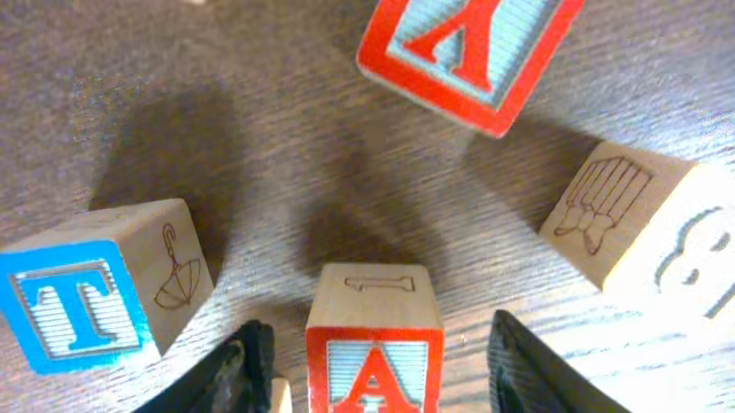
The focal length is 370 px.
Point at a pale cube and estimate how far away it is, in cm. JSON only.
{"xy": [643, 234], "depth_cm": 7.2}
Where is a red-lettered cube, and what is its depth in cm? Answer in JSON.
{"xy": [466, 52], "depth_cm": 6.2}
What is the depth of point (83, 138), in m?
0.099
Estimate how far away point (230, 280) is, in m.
0.111
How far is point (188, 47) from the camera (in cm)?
9.2
